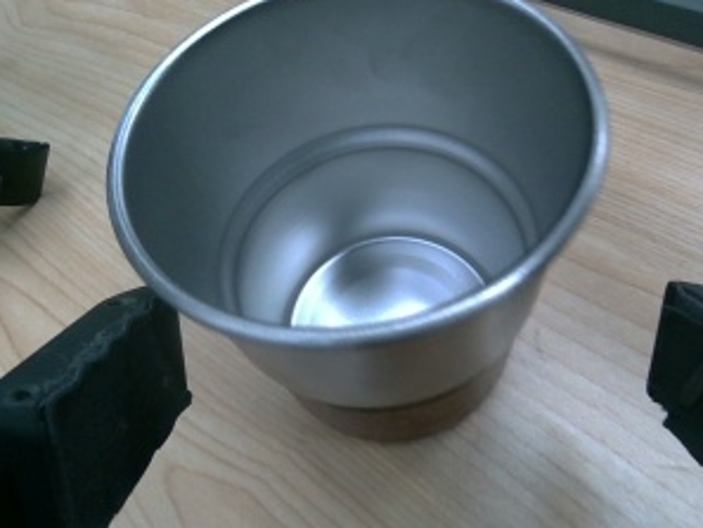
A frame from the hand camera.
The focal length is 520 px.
(1) So how far away from us is the cup near column 365, row 209 in this picture in meters? Number only.
Solution: 0.146
(2) So how far away from us is the spot at column 566, row 192 in this picture in meters? Number only.
Solution: 0.086
(3) So how far away from us is the spot at column 630, row 93 in this picture in meters? Number only.
Solution: 0.184
(4) So how far away from us is the spot at column 623, row 43 in this picture in meters? Number only.
Solution: 0.197
(5) So how far away from us is the spot at column 443, row 455 in this picture in meters? Number only.
Solution: 0.132
